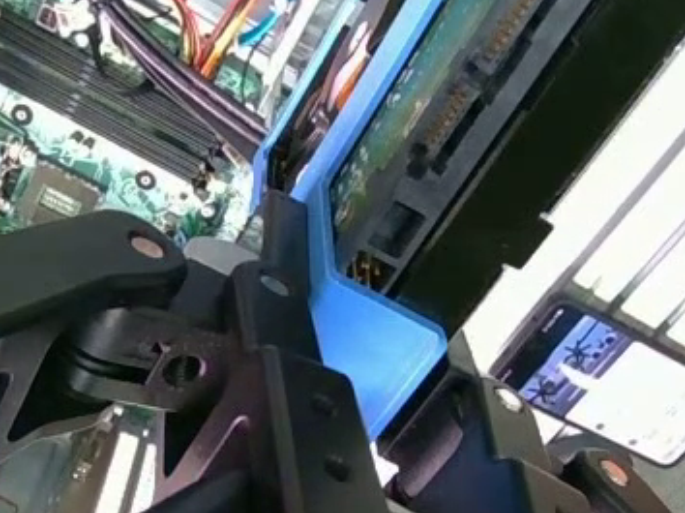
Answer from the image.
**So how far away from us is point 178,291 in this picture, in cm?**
10.8 centimetres

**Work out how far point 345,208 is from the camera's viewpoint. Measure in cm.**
14.8 centimetres

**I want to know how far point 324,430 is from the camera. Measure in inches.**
3.3 inches

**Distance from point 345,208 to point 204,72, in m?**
0.225 metres

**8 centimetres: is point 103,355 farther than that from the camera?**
yes

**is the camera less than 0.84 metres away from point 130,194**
yes

